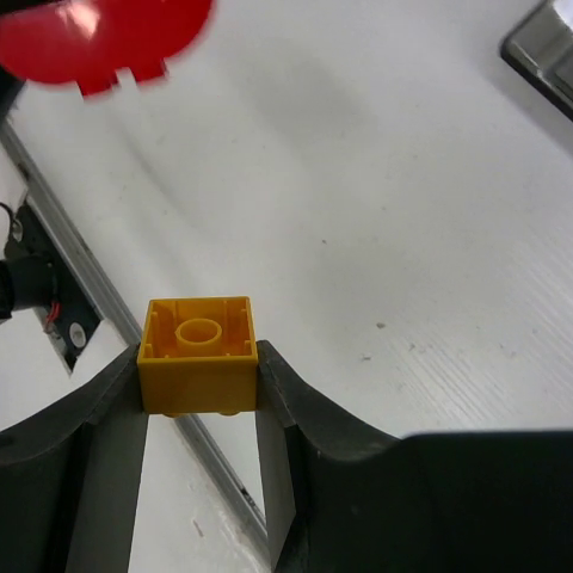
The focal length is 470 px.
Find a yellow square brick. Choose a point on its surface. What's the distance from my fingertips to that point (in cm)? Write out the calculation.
Where the fingertips would meet: at (203, 351), depth ≈ 14.9 cm
Yellow square brick: at (196, 353), depth ≈ 13.6 cm
Ahead = object depth - fingertip depth = 13.6 - 14.9 = -1.3 cm
Right of the fingertips ≈ -0.1 cm
Down from the fingertips ≈ -0.1 cm
Distance = √(ahead² + right² + down²) = √((-1.3)² + (-0.1)² + (-0.1)²) = 1.3 cm
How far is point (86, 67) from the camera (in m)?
0.120
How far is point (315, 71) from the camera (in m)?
0.321
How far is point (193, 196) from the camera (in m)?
0.412
